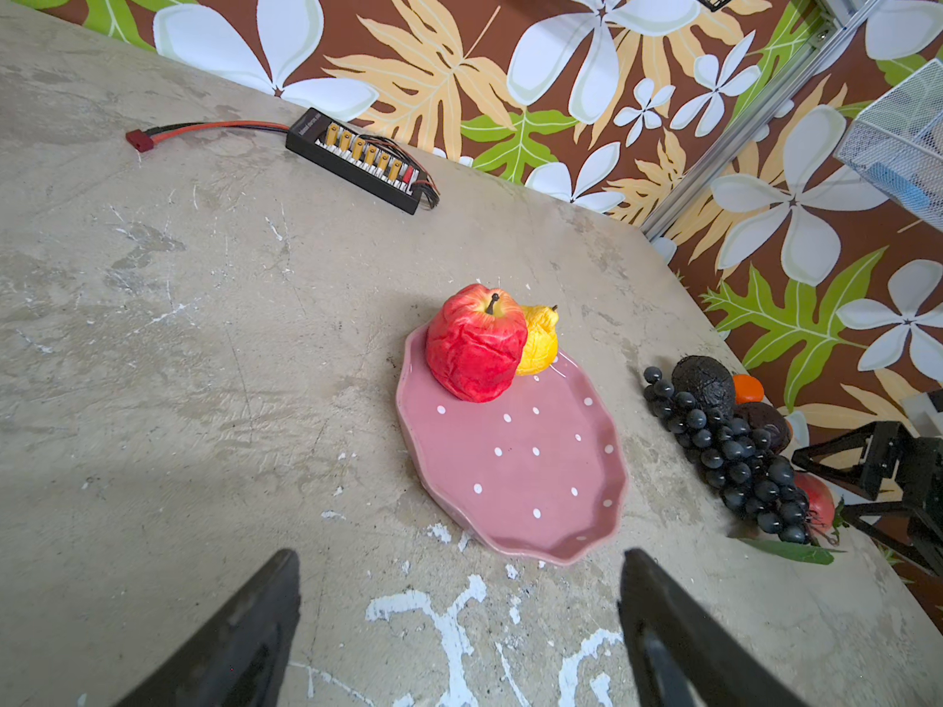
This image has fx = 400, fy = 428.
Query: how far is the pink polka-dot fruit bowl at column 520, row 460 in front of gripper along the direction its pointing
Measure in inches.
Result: 6.4 in.
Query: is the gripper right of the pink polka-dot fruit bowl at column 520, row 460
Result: No.
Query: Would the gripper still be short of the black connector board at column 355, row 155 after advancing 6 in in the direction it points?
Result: Yes.
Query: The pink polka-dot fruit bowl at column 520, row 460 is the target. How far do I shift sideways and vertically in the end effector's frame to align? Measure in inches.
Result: 1.7 in to the right, 4.3 in down.
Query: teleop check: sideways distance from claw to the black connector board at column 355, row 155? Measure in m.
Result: 0.110 m to the left.
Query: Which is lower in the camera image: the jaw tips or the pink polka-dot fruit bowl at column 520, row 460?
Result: The jaw tips.
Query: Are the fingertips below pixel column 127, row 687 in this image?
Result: No.
